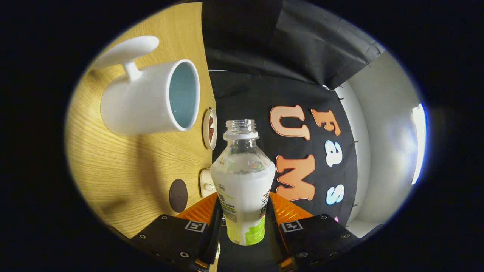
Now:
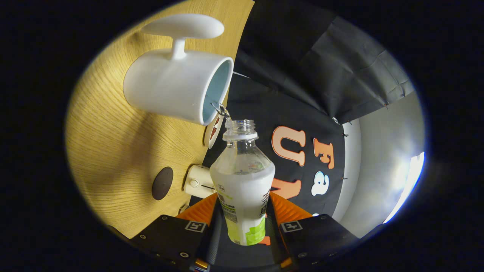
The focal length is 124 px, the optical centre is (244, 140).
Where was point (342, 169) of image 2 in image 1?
[350, 133]
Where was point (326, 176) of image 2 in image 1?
[337, 143]
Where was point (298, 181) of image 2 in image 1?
[310, 155]
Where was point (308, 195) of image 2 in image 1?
[325, 167]
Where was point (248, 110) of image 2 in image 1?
[241, 101]
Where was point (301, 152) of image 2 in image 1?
[304, 126]
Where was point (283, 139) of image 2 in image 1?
[281, 119]
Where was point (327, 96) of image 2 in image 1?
[309, 66]
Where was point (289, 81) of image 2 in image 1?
[267, 62]
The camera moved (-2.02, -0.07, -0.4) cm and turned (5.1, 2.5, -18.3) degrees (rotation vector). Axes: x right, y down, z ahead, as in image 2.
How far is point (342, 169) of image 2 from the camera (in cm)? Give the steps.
In image 1: (350, 133)
Lens distortion: too large to triangulate
Estimated depth: about 98.2 cm
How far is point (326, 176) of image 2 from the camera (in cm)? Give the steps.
In image 1: (337, 143)
Lens distortion: too large to triangulate
Estimated depth: about 85.8 cm
